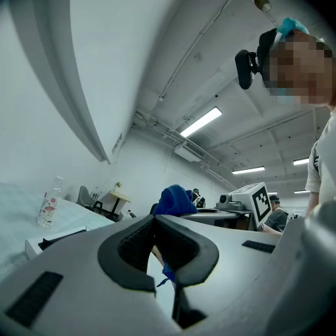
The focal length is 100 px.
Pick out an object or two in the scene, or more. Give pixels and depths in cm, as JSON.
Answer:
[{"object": "cloth", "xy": [173, 199], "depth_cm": 15.2}]

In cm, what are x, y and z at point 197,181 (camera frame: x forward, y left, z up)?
(413.1, -122.9, -58.8)

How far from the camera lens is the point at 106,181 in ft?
8.490

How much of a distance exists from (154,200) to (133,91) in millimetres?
2981

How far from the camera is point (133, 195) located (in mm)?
2880

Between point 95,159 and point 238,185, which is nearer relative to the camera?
point 95,159

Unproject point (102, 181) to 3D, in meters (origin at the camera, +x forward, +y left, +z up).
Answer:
(2.500, 1.894, -0.405)

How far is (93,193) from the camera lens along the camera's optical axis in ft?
7.180

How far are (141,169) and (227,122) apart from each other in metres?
2.913

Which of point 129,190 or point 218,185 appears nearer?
point 129,190

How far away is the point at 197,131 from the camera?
122.65 inches

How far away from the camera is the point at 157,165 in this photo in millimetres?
3453

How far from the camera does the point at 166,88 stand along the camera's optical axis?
1.596 m

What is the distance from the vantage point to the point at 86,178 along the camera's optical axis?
1.543 meters

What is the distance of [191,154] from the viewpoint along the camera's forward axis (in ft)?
11.353

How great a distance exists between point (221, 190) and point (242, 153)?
2164mm

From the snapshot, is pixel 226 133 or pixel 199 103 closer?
pixel 199 103

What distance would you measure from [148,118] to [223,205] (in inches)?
116.96
